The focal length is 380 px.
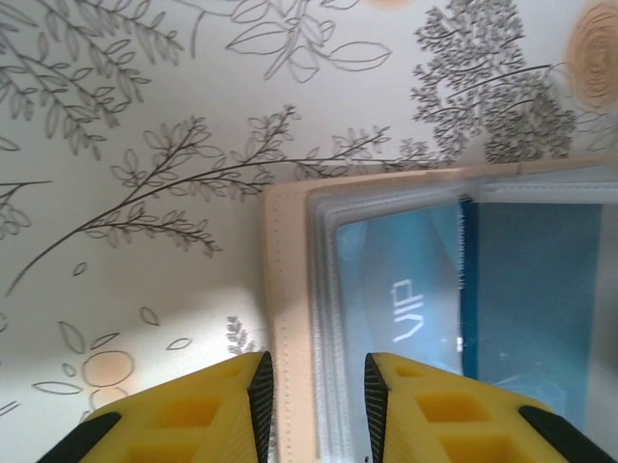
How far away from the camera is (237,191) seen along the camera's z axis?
0.108m

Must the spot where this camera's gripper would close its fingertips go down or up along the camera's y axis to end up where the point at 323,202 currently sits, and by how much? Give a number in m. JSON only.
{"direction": "up", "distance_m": 0.043}

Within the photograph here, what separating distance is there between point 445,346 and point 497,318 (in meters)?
0.020

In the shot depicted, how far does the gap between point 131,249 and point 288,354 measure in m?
0.056

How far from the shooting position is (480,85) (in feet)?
0.434

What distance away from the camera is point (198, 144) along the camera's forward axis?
0.102 meters

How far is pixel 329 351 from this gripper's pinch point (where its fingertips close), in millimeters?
25

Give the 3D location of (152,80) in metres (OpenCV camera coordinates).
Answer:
(-0.041, -0.039, 0.095)

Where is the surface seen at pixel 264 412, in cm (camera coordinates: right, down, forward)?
(-1.0, 3.9, 8.1)

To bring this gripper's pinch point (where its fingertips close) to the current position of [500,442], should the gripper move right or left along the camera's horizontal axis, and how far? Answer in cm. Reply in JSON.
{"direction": "right", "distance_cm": 2.7}

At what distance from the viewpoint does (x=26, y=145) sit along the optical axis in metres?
0.088

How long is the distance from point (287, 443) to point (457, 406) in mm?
80

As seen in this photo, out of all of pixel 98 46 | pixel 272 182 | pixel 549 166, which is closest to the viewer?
pixel 98 46

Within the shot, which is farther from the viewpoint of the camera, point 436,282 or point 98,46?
point 436,282

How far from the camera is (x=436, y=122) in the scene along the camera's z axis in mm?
129

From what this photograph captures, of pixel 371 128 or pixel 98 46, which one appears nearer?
pixel 98 46

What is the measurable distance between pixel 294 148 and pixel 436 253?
0.190 ft

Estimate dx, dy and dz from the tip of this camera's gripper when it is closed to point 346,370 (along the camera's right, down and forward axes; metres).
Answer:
(0.009, 0.010, 0.027)

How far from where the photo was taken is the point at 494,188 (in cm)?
12.5

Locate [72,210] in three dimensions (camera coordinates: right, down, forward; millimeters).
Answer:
(-60, -5, 94)

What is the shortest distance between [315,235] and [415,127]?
0.171ft

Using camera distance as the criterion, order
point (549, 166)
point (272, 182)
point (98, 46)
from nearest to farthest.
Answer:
1. point (98, 46)
2. point (272, 182)
3. point (549, 166)

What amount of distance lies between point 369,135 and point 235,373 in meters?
0.081

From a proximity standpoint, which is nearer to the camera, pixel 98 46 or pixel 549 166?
pixel 98 46

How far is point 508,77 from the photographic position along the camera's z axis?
136mm

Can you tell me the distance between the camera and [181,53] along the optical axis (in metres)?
0.096

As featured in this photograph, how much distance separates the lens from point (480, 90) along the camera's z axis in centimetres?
13.3
